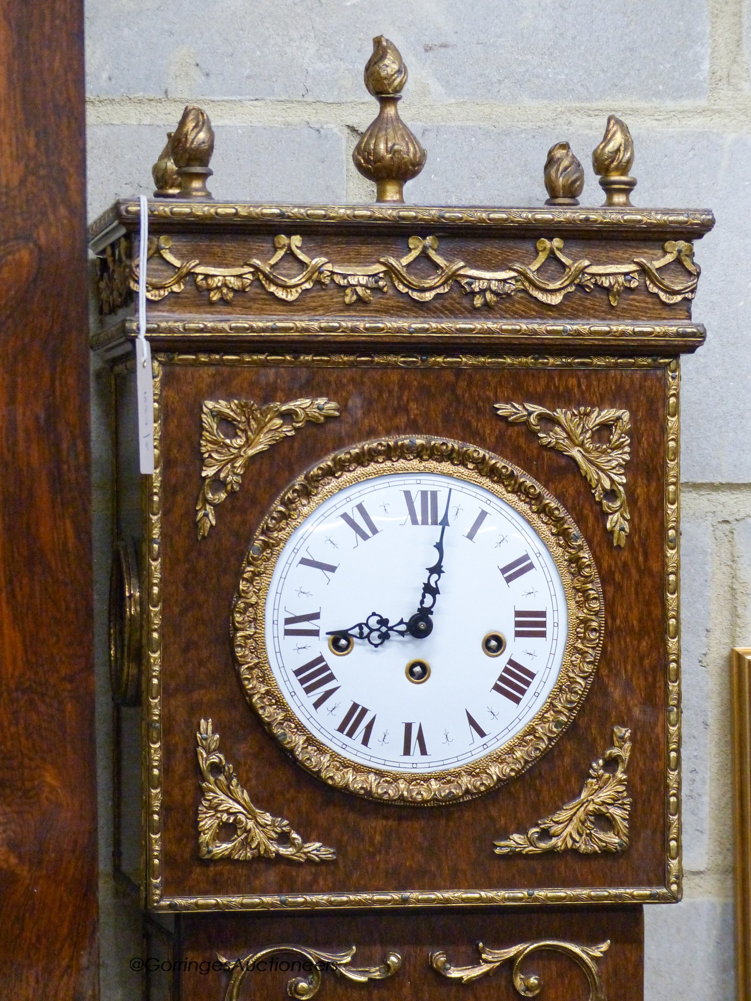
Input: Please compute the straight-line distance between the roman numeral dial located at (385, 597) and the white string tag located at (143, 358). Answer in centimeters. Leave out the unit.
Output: 18.3
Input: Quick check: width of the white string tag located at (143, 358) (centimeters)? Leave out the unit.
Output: 0.7
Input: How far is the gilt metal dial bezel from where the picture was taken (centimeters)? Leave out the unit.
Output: 107.7
